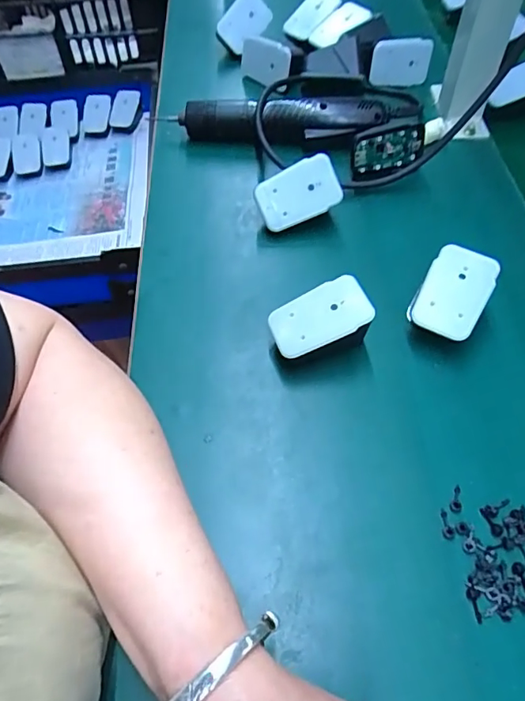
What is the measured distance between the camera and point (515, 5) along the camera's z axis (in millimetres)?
443

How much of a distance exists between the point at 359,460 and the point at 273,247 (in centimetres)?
20.2

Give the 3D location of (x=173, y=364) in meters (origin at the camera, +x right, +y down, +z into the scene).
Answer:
(-0.065, 0.010, 0.368)

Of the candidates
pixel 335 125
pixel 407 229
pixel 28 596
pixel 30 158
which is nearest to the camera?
pixel 28 596

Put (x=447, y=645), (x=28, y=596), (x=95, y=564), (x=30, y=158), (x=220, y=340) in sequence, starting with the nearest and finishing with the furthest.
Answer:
(x=28, y=596)
(x=95, y=564)
(x=447, y=645)
(x=220, y=340)
(x=30, y=158)

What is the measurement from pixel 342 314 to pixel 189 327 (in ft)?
0.391

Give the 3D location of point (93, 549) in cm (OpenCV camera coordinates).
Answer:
(-7.3, 8.6, 21.9)

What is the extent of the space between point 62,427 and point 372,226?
1.019ft

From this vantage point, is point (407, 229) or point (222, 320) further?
point (407, 229)

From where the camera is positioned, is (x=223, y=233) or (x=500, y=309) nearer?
(x=500, y=309)

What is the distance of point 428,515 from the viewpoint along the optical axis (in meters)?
0.308

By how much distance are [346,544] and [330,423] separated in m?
0.080

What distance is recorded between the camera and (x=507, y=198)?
1.504 ft

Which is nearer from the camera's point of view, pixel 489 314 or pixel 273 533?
pixel 273 533

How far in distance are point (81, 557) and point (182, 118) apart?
1.389 ft

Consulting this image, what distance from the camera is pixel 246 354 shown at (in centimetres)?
37.3

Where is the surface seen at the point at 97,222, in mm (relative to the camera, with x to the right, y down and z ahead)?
(-244, -189, 749)

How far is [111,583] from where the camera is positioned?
21.0 centimetres

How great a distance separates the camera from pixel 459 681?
26.1 centimetres

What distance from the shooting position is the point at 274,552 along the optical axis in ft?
0.984

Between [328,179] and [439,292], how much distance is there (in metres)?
0.136

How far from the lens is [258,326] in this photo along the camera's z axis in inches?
15.16

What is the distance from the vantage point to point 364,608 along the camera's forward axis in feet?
0.921
